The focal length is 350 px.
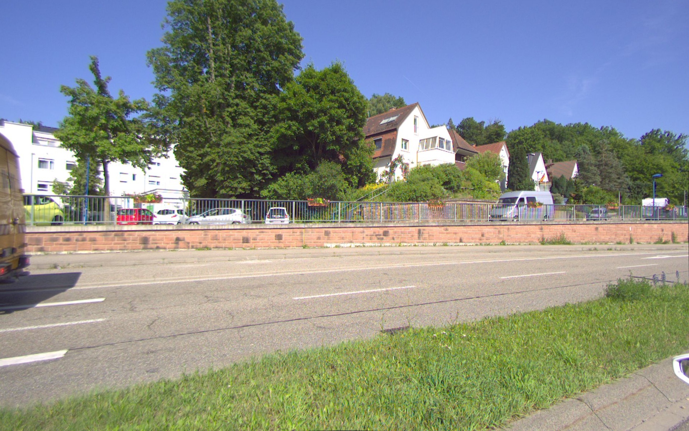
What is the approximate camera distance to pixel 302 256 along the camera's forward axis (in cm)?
1292

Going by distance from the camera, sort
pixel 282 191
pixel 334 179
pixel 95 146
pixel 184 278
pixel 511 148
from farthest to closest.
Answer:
pixel 511 148
pixel 282 191
pixel 334 179
pixel 95 146
pixel 184 278

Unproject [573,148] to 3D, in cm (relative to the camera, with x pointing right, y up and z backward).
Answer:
(4598, 1354, -7160)

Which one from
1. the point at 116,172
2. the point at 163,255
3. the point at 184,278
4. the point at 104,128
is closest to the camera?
the point at 184,278

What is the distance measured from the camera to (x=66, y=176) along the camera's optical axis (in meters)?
39.4

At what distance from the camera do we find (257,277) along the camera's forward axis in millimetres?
8651

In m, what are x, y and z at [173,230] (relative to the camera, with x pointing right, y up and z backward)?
(-6.75, -0.48, -13.77)

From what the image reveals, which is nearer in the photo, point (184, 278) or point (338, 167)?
point (184, 278)

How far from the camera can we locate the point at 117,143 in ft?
44.6

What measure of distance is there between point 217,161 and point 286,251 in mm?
19127

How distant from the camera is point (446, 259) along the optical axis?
1305 cm

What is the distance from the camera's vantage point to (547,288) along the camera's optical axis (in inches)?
305

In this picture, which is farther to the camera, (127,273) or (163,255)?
(163,255)

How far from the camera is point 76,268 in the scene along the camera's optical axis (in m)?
9.38

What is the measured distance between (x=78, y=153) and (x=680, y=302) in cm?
1750

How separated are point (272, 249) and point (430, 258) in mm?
6023

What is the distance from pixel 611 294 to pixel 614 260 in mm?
9328

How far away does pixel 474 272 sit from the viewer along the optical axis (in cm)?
1008

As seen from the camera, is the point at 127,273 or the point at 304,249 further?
the point at 304,249

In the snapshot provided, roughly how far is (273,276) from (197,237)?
275 inches

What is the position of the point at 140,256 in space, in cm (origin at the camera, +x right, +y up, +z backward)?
(-643, -115, -1099)

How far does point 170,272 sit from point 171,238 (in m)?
5.53

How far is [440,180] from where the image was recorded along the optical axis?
90.7 feet
